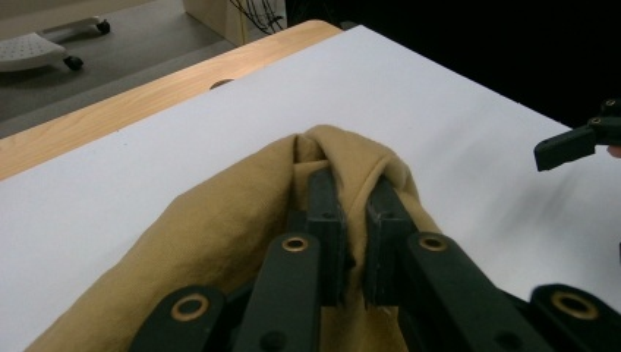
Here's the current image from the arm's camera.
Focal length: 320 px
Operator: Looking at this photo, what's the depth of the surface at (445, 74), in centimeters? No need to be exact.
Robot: 44 centimeters
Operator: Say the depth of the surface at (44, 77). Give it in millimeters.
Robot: 1390 millimeters
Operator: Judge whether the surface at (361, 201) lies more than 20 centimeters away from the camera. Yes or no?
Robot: no
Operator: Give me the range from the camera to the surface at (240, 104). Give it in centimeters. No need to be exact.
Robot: 38 centimeters
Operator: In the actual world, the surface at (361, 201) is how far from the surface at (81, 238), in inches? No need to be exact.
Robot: 11 inches
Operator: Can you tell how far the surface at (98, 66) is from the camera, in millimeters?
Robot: 1458 millimeters
